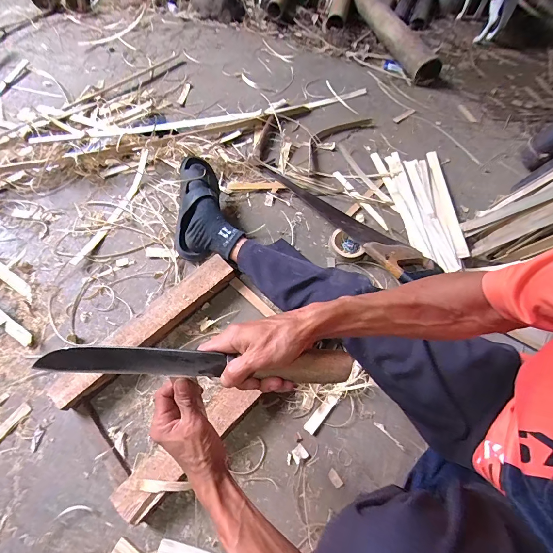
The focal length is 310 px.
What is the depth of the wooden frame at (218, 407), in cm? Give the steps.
Opposite edges: (58, 409), (232, 270)
True span ~ 41.4 cm
Span in the image = sqrt((232 - 58)**2 + (409 - 270)**2) = 223 px
Distance = focal length * true span / span in the image = 310 * 41.4 / 223 = 57.6 cm
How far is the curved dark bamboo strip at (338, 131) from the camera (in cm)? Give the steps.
Opposite edges: (309, 171), (372, 119)
True span ~ 24.1 cm
Span in the image = sqrt((372 - 309)**2 + (171 - 119)**2) = 82 px
Distance = focal length * true span / span in the image = 310 * 24.1 / 82 = 91.1 cm
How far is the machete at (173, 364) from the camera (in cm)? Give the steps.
Opposite edges: (34, 364), (352, 368)
True span ~ 31.8 cm
Span in the image = sqrt((352 - 34)**2 + (368 - 364)**2) = 318 px
Distance = focal length * true span / span in the image = 310 * 31.8 / 318 = 31.0 cm
